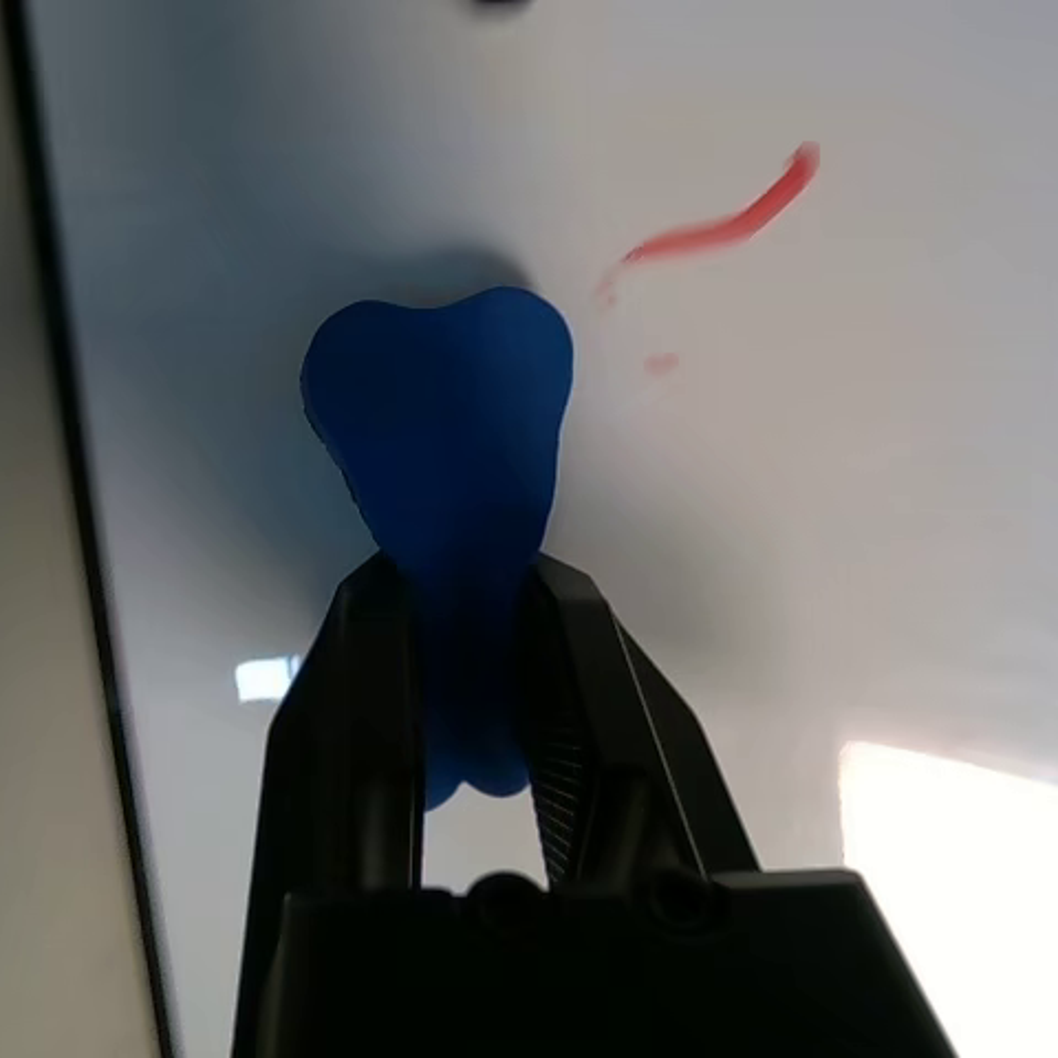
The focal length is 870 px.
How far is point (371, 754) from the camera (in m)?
0.09
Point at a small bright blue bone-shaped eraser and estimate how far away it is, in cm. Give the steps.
Pixel: (435, 406)
Endpoints: (431, 310), (482, 790)
Size in pixels = sqrt((482 - 431)^2 + (790 - 310)^2) = 483 px
Real size ≈ 7.3 cm
Depth = focal length * real size / size in pixels = 870 * 7.3 / 483 = 13.1 cm
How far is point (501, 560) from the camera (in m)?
0.12
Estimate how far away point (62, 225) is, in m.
0.14
